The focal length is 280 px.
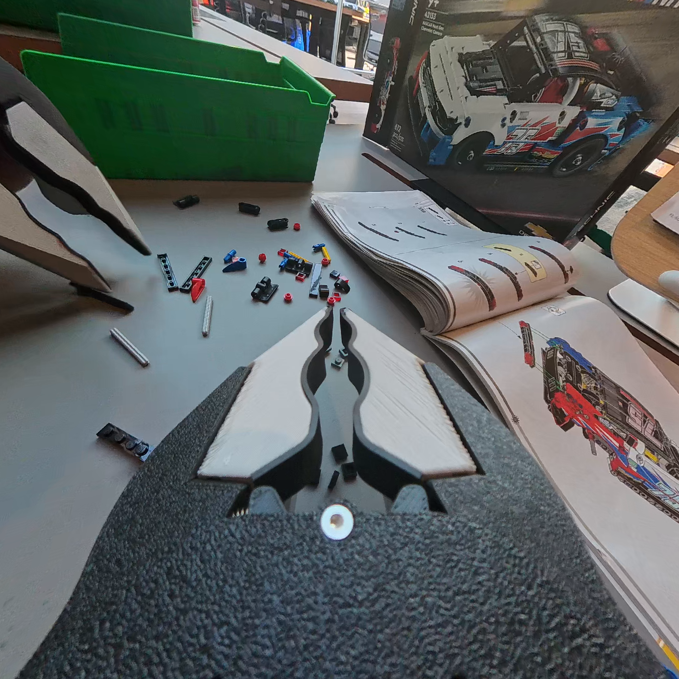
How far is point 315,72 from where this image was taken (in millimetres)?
590

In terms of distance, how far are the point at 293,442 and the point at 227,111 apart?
0.379m

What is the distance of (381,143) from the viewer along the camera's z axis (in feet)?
1.896

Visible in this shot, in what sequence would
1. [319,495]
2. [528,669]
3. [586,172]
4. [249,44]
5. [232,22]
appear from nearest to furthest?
[528,669]
[319,495]
[586,172]
[249,44]
[232,22]

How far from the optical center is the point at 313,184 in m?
0.413

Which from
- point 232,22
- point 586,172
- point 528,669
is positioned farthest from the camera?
point 232,22

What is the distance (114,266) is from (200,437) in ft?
0.794

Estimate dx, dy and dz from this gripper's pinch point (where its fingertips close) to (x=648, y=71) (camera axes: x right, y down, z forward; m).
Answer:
(0.302, -0.247, 0.125)

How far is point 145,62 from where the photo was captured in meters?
0.392

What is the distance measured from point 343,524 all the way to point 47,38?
626 mm

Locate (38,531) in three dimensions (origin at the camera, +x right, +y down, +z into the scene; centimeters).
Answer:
(-13.5, 8.6, 12.8)

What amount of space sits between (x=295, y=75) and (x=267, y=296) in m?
0.390

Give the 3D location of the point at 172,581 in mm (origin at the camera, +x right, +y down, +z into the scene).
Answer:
(-26, 38, 44)

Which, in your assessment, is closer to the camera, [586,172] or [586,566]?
[586,566]

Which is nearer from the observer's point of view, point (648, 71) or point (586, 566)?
point (586, 566)

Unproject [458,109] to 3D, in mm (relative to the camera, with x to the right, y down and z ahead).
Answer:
(183, -354, 439)

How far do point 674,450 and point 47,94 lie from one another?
598 millimetres

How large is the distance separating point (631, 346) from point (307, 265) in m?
0.314

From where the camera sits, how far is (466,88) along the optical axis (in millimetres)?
419

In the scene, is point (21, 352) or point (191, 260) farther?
point (191, 260)

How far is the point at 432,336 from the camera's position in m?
0.243

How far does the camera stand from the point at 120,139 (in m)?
0.295

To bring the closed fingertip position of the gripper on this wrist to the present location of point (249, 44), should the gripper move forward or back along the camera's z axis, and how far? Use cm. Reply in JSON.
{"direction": "forward", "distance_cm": 52.0}

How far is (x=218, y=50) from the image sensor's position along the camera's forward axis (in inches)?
16.11

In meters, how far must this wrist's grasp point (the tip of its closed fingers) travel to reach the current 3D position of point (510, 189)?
0.411

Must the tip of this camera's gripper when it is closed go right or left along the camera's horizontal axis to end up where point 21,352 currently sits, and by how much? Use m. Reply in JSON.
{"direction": "left", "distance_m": 0.199}

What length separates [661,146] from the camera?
0.299 metres
